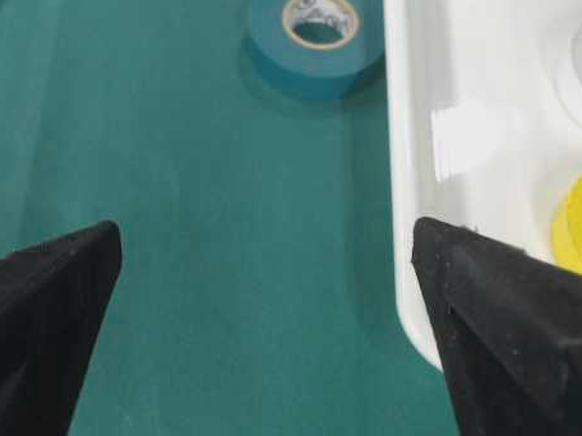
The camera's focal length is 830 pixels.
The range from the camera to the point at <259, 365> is 0.325 m.
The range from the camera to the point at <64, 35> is 0.398 m.
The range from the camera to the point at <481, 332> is 0.118 m.
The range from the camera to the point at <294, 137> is 0.381 m.
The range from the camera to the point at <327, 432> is 0.314 m.
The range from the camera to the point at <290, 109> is 0.388 m.
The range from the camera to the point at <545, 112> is 0.397 m.
